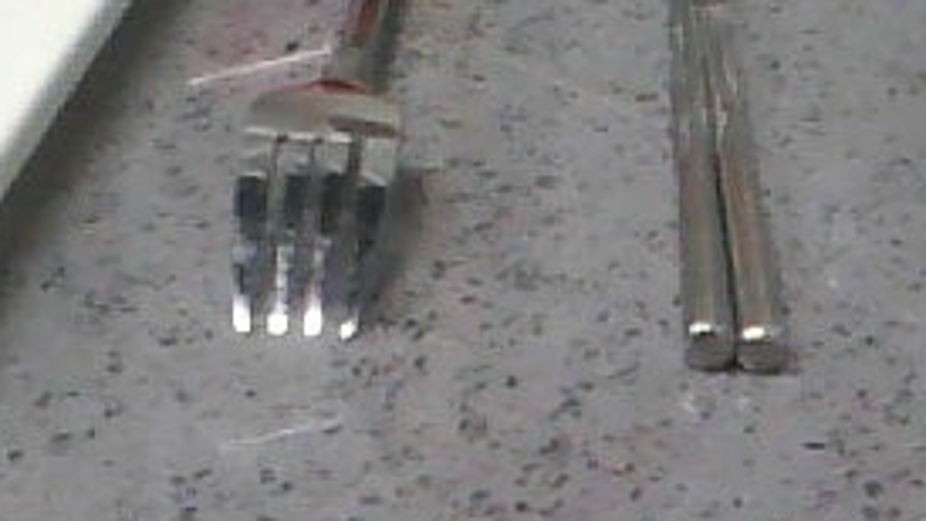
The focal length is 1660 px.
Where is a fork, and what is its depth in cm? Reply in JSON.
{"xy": [322, 140], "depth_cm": 24.4}
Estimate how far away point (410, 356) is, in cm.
22.9
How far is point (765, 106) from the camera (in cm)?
29.8
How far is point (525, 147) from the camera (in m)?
0.280
